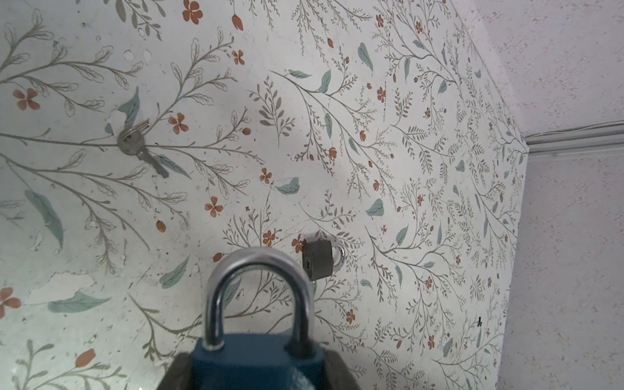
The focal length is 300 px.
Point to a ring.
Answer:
(144, 125)

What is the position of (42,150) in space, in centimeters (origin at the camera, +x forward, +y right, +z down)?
(14.8, -15.2, -2.3)

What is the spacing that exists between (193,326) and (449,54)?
1.663ft

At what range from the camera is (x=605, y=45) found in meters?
0.581

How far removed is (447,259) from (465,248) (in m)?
0.061

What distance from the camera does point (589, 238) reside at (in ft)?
2.212

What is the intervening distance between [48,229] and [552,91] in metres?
0.829

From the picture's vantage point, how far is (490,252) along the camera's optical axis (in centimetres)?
60.4

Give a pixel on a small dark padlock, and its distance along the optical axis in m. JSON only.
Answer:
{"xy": [320, 260], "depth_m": 0.287}

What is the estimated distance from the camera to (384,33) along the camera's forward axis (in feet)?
1.269

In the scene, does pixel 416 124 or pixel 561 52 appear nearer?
pixel 416 124

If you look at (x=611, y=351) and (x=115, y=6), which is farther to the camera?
(x=611, y=351)

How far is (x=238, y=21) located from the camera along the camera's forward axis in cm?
24.1

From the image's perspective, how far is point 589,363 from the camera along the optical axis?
1.972 ft

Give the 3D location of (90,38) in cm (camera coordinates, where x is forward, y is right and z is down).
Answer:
(16.6, -13.6, -9.0)

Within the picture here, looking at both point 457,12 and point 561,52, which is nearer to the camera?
point 457,12

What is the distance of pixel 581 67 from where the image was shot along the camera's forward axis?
0.624 metres

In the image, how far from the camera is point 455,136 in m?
0.515

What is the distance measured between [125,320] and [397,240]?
312 mm
